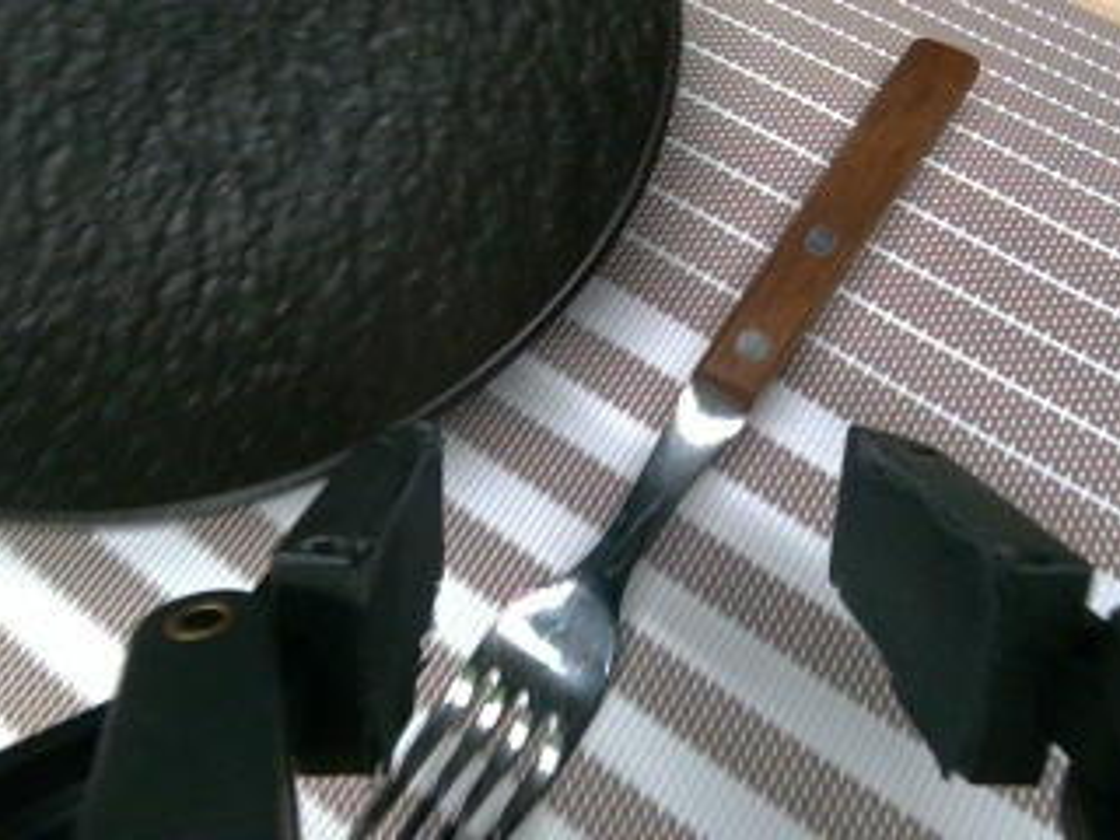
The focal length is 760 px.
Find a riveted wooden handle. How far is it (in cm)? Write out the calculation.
Position in the image: (929, 78)
Edges: (806, 199), (865, 238)
Span in the image = √((865 − 806)² + (238 − 199)²) = 71 px
Real span ≈ 1.4 cm
Depth = focal length × real span ÷ span in the image = 760 × 1.4 ÷ 71 = 15.0 cm
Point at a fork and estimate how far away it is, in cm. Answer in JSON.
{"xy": [509, 722], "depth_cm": 13.8}
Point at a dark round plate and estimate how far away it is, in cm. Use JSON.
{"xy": [215, 222], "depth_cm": 16.3}
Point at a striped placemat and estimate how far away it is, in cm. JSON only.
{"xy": [1065, 327], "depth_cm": 15.5}
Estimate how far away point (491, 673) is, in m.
0.141
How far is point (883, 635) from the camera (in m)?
0.090
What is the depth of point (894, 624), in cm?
8.7
